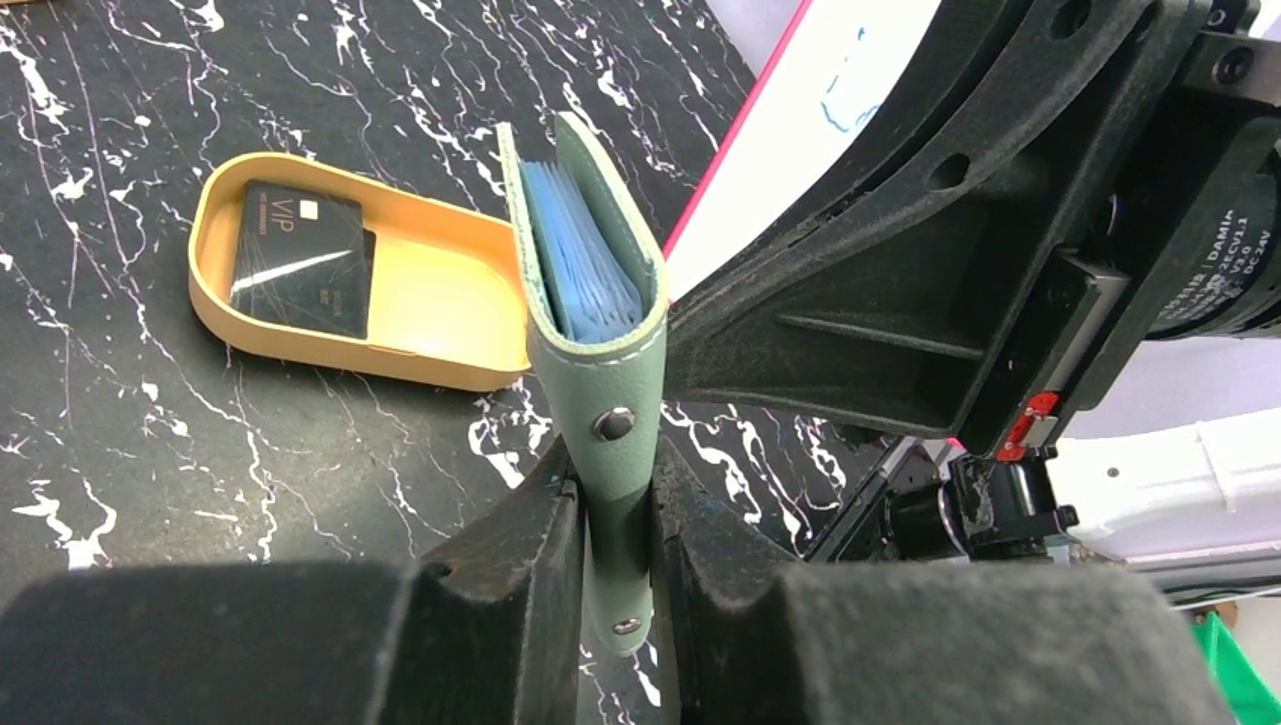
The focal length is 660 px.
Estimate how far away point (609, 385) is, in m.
0.093
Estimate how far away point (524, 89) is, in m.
0.519
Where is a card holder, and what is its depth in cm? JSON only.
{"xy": [598, 336], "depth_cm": 9.2}
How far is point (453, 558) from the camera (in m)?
0.078
